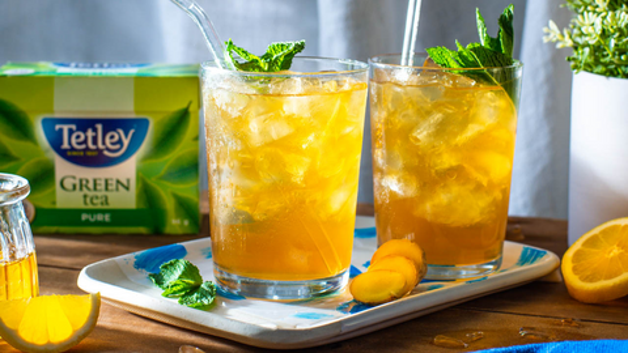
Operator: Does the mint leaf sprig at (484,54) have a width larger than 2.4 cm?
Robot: Yep
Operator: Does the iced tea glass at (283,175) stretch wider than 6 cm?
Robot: Yep
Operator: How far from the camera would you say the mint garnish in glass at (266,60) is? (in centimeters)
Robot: 54.9 cm
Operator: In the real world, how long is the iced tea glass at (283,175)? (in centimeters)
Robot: 12.4 cm
